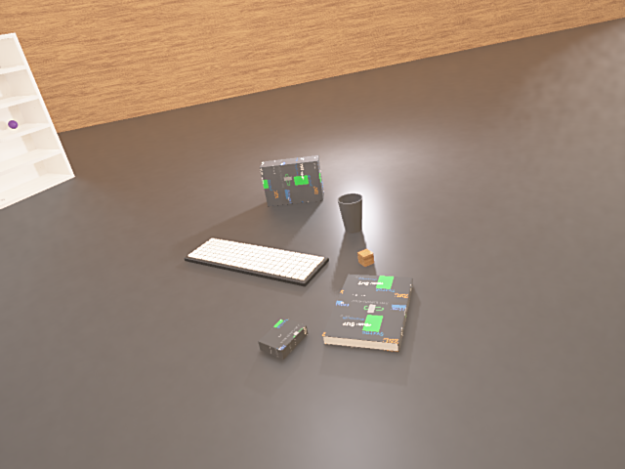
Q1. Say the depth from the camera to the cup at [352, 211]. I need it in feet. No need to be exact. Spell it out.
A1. Four feet

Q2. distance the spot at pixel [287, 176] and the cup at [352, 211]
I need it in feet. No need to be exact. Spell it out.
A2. One foot

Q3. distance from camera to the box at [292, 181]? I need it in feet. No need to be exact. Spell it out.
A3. Five feet

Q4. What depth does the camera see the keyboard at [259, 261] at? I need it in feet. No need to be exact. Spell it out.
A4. Four feet

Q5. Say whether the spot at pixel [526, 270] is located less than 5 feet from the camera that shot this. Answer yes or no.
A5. Yes

